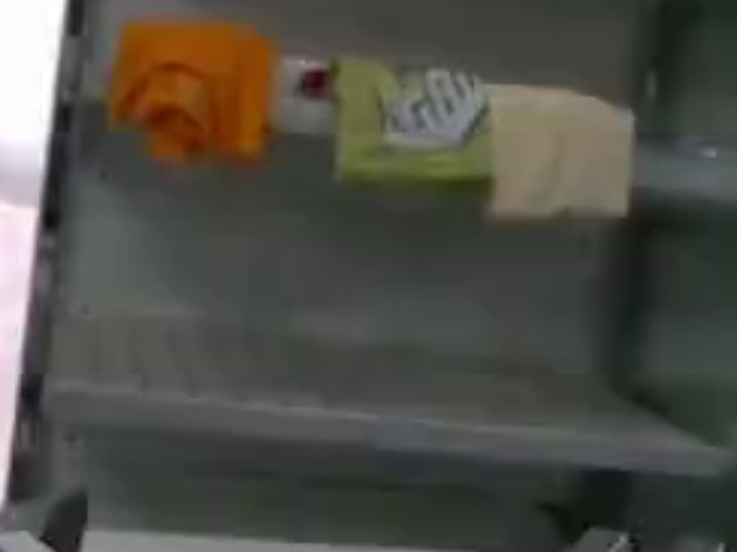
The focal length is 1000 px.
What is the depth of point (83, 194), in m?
1.487
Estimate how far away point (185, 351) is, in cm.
137.0
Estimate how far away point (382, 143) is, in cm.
115.2
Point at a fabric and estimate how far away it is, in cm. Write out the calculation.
Position in the image: (566, 137)
Edges: (561, 92), (561, 212)
Span in the image = 212 − 92 = 120 px
Real span ≈ 14.7 cm
Distance = focal length × real span ÷ span in the image = 1000 × 14.7 ÷ 120 = 122.5 cm
